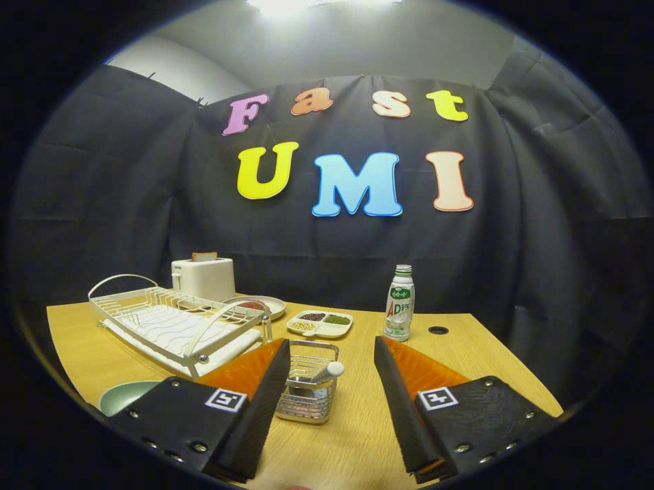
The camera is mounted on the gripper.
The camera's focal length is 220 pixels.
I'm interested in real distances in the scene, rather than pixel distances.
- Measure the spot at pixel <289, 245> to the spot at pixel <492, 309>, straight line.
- 84.9 cm
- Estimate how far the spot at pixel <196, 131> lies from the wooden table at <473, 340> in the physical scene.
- 164.1 cm
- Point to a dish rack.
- <180, 323>
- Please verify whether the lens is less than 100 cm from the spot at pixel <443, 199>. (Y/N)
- Y
